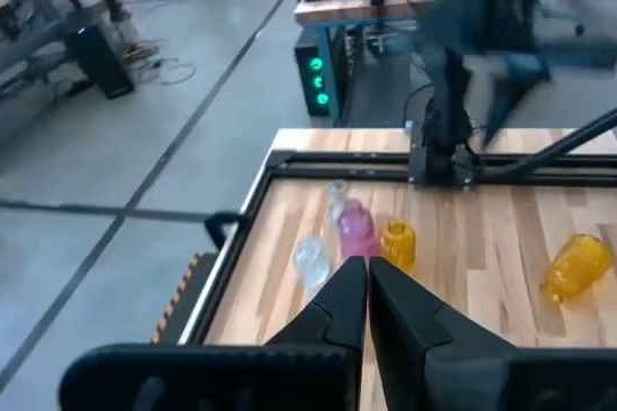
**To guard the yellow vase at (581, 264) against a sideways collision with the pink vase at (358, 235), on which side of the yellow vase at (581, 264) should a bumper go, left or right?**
left

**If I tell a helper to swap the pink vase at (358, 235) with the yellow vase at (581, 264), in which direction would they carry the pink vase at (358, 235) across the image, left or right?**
right

